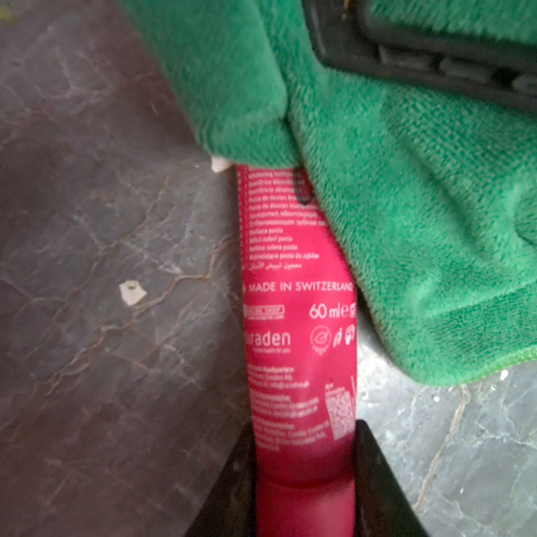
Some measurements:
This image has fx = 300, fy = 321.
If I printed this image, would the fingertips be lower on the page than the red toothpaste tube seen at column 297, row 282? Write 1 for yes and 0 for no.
1
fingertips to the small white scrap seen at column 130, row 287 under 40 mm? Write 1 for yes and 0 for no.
0
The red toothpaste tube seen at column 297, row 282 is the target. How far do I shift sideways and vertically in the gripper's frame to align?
left by 2 mm; up by 48 mm
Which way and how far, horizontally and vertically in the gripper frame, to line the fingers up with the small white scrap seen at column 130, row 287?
left by 54 mm; up by 41 mm
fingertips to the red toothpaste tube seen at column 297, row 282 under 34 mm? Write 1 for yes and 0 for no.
0
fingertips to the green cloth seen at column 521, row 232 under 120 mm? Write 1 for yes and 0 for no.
1
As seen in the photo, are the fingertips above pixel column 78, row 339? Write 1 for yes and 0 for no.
0
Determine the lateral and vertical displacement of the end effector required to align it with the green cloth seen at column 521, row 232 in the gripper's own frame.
right by 59 mm; up by 59 mm
